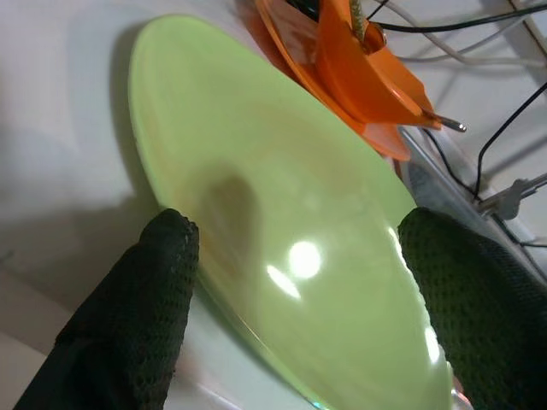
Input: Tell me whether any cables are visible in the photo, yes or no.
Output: Yes, there are cables.
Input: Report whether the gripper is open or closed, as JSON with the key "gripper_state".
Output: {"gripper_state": "open"}
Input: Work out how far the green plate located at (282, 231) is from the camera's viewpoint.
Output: The green plate located at (282, 231) sits about 16.2 centimetres away.
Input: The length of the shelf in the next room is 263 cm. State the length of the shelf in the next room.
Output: The shelf in the next room is 263 cm long.
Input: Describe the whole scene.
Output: A shiny, light green plate lies on a pale surface, with dark, textured gripper fingers at either side of the view. Behind it are an orange cup-like object and an orange saucer-like piece. Black and white cables and some metal parts can be seen toward the upper right.
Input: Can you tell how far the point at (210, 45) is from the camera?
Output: I'd estimate 17.9 centimetres.
